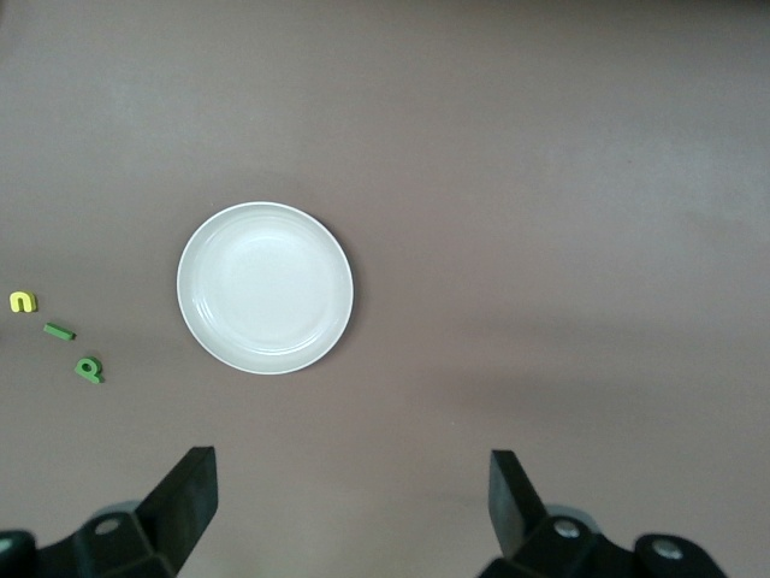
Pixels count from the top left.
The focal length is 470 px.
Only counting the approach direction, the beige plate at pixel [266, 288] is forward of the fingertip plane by 15.2 in.
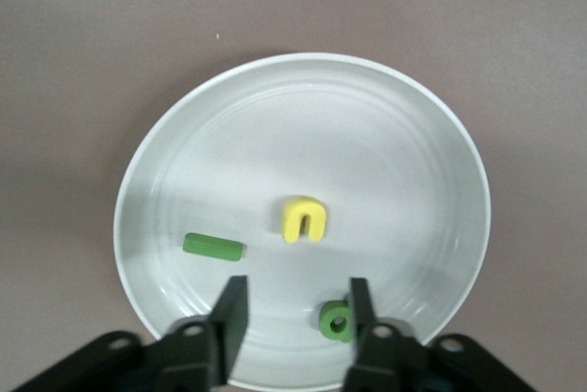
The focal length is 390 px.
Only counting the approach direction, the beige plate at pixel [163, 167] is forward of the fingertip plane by 1.4 in.
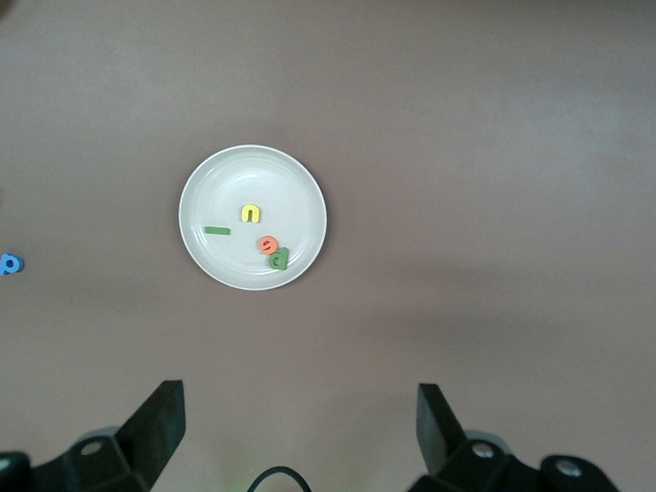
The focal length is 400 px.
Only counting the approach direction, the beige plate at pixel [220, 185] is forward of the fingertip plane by 15.5 in.
